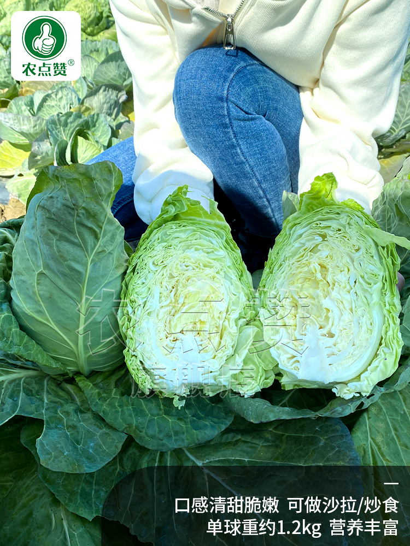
* **depth of the zipper pull:** 746 millimeters
* **depth of the halved cabbage located at (x=192, y=307):** 636 millimeters
* **the halved cabbage located at (x=192, y=307) measured width:** 141 millimeters
* **the zipper pull width (real):** 10 millimeters
* **max dimension of the halved cabbage located at (x=192, y=307):** 211 millimeters
* **the halved cabbage located at (x=192, y=307) ↔ the zipper pull located at (x=229, y=34) distance:** 342 millimeters
